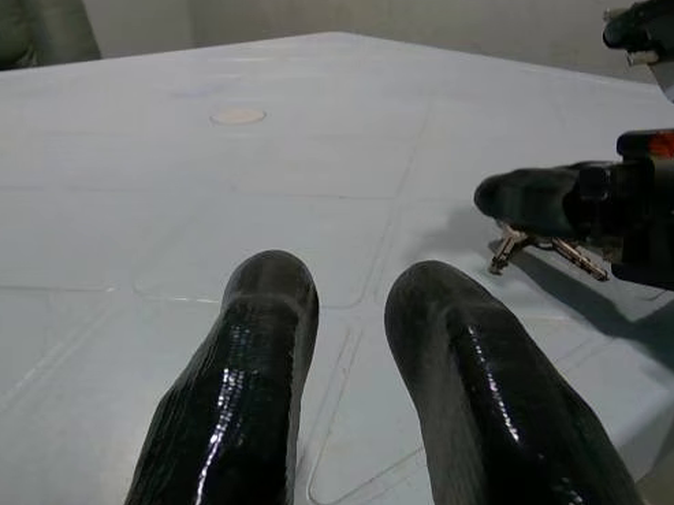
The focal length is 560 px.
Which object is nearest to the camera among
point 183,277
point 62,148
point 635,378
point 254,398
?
point 254,398

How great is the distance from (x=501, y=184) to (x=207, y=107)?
328 millimetres

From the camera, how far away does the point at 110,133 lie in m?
0.45

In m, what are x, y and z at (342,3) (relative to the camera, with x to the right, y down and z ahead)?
(0.011, -0.487, 1.069)

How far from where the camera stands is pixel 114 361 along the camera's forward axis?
0.21 meters

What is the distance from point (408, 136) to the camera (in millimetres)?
427

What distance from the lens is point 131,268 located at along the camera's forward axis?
0.861 feet

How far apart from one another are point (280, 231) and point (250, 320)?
22.3cm

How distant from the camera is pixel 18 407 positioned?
0.612ft

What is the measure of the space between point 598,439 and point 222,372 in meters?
0.04

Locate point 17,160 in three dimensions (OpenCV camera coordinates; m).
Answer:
(-0.235, -0.067, 0.395)

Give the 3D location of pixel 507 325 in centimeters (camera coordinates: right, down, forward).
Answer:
(2.2, 0.9, 7.5)

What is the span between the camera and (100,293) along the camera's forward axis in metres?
0.24

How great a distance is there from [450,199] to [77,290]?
20.5 cm

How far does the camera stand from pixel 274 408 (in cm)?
6.3

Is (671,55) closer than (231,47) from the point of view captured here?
Yes

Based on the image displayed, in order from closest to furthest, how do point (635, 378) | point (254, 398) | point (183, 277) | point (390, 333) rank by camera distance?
point (254, 398)
point (390, 333)
point (635, 378)
point (183, 277)

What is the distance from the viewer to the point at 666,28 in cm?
16.8

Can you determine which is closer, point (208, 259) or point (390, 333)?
point (390, 333)

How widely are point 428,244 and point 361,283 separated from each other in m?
0.05

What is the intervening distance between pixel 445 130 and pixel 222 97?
0.23 metres

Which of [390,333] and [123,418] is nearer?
[390,333]

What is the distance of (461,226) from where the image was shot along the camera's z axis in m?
0.29
